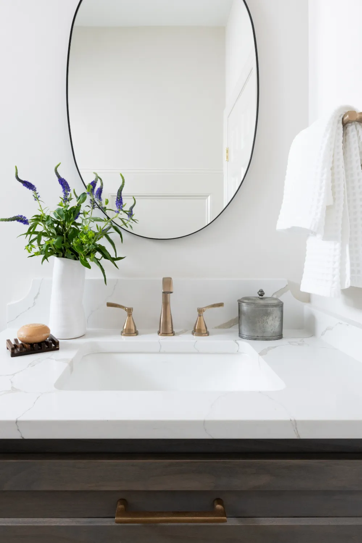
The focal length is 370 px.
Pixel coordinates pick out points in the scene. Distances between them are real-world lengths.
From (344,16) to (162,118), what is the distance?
1.95ft

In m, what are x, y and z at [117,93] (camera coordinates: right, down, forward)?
(-0.21, -0.60, 1.24)

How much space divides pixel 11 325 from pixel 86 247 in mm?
412

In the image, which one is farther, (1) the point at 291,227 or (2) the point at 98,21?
(2) the point at 98,21

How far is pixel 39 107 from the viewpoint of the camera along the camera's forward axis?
1.25m

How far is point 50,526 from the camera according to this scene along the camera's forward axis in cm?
62

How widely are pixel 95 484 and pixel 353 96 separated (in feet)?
3.56

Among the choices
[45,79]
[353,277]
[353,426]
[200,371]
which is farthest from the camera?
[45,79]

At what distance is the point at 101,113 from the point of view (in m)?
1.24

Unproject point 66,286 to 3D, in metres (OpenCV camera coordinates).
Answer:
(-0.34, 0.05, 1.09)

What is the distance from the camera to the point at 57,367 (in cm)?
86

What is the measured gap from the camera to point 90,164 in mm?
1232

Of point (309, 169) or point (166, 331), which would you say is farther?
point (166, 331)

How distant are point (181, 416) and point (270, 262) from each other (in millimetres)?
793

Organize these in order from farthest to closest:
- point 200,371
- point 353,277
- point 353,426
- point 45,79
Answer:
point 45,79
point 200,371
point 353,277
point 353,426

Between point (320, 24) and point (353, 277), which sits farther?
point (320, 24)

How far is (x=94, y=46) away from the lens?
4.02ft

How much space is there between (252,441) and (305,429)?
89mm

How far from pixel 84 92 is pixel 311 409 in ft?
3.81

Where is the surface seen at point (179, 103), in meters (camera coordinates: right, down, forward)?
(0.00, -0.56, 1.24)

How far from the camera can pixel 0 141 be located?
1253 millimetres

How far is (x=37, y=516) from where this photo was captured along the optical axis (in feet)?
2.05

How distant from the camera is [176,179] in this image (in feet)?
4.09
